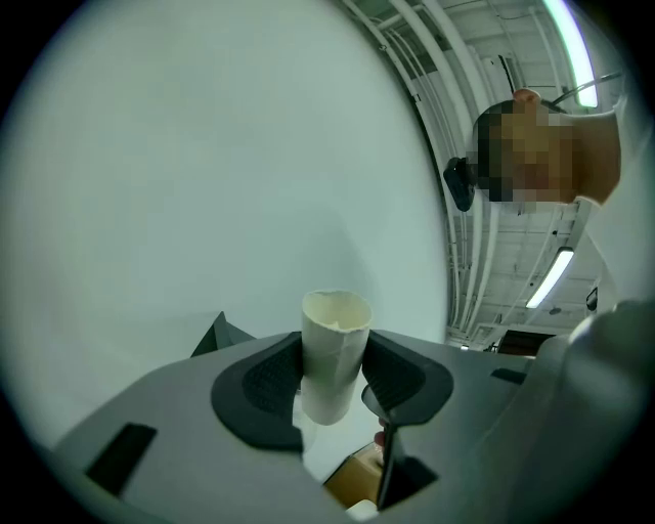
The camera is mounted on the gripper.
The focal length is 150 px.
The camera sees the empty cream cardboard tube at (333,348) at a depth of 7 cm.
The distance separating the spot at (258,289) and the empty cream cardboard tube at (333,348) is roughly 17 cm.
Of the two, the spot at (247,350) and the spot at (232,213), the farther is the spot at (232,213).
